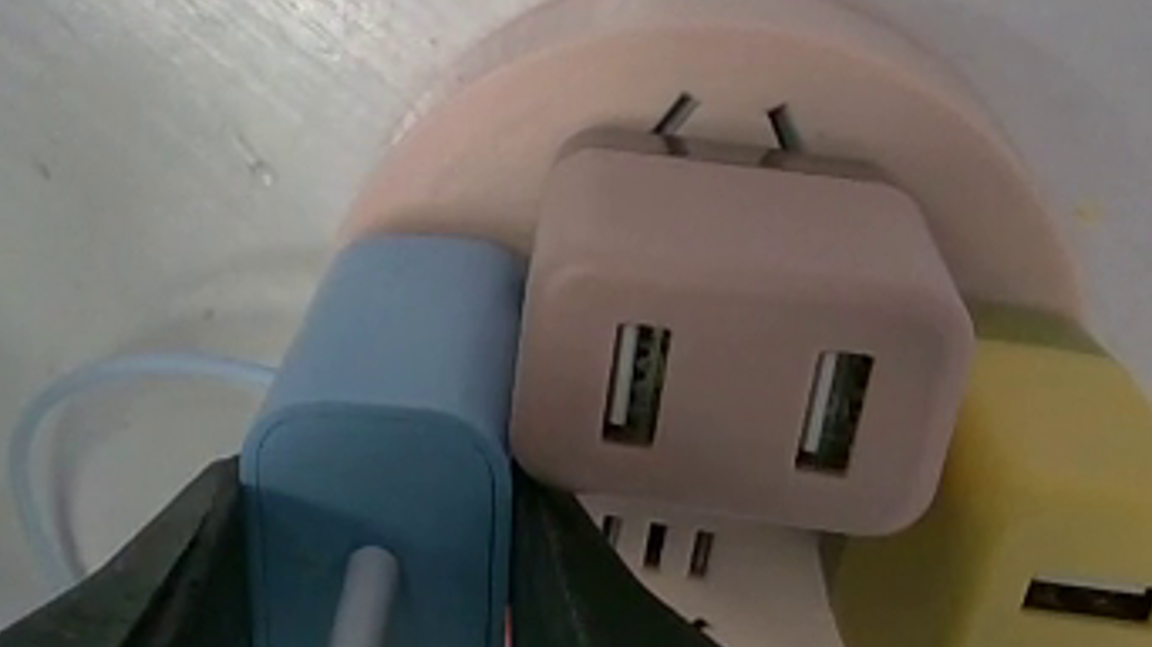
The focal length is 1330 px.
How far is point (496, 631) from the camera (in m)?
0.137
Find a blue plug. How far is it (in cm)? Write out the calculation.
Pixel: (385, 503)
Edges: (243, 476), (509, 489)
Span in the image = sqrt((509 - 243)^2 + (489 - 476)^2) = 266 px
True span: about 2.7 cm
Depth = focal length * true span / span in the image = 1330 * 2.7 / 266 = 13.5 cm
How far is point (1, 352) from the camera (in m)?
0.226
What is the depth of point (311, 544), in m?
0.135
